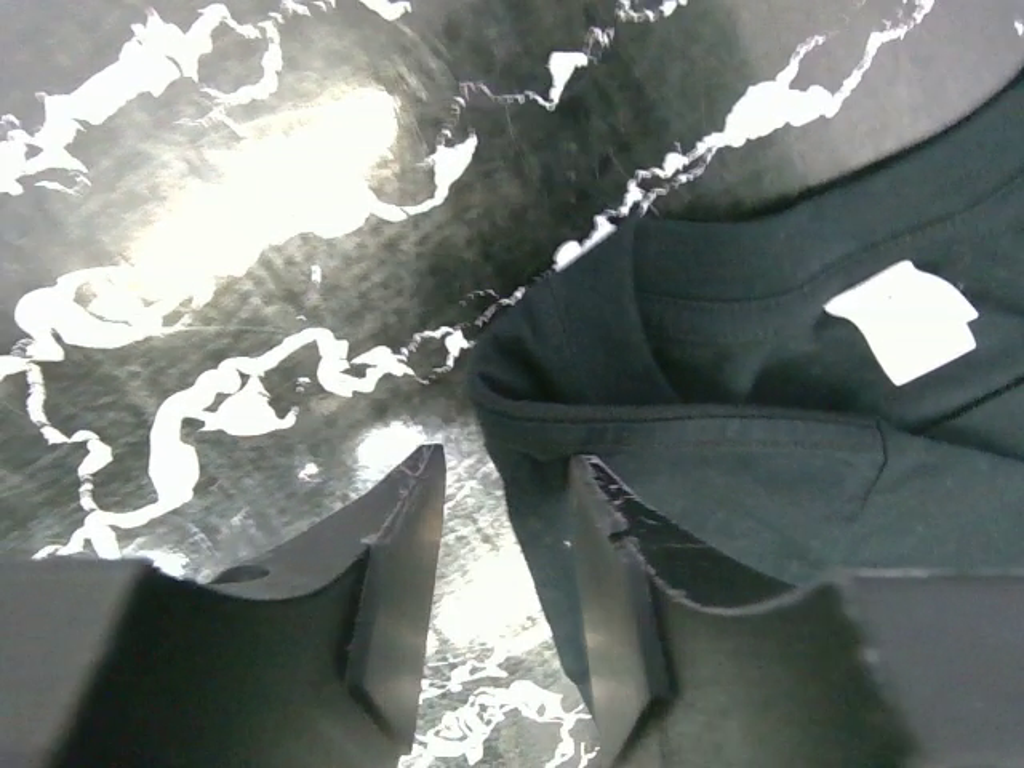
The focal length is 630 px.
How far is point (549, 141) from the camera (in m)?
0.150
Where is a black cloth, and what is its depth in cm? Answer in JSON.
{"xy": [684, 356], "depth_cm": 16.5}
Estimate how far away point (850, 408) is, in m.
0.178
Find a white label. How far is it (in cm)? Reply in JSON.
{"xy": [912, 316], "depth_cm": 17.0}
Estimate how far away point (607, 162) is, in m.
0.153
